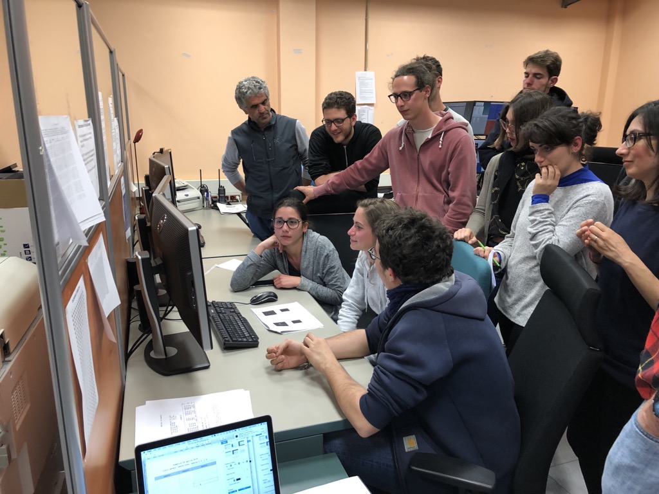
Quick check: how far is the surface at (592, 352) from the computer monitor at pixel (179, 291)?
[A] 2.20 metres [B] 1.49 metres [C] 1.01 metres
C
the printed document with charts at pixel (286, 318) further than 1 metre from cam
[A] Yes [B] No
A
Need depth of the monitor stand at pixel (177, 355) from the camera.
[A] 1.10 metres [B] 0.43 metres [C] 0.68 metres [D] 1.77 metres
D
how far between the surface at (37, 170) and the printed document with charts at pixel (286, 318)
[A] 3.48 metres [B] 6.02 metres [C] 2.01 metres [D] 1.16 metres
D
